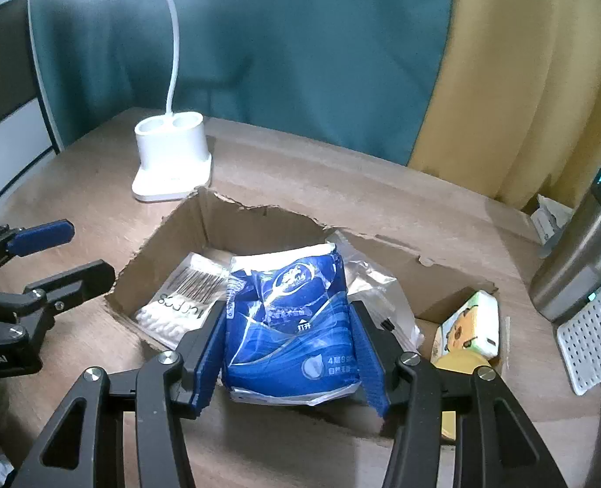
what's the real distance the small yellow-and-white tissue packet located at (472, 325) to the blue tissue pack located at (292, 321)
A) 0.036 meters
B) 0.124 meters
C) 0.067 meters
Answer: B
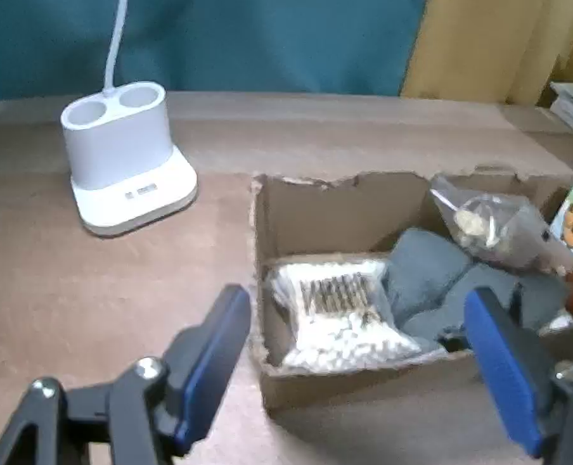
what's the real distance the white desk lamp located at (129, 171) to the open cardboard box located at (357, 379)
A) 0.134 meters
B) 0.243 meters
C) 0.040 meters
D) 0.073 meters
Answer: B
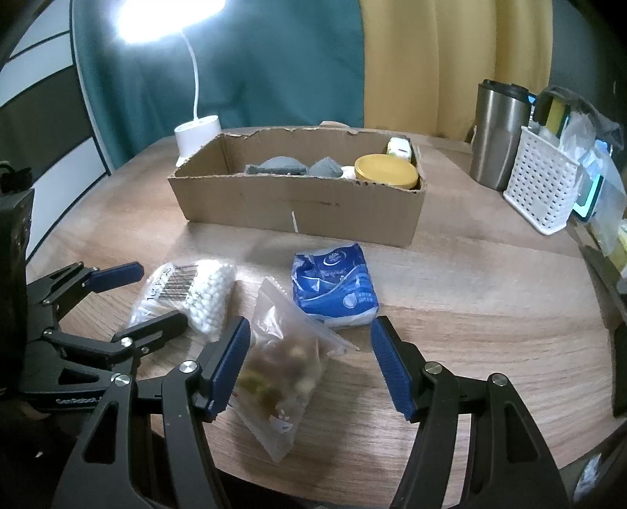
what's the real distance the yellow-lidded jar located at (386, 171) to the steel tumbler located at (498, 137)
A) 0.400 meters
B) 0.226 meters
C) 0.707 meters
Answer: B
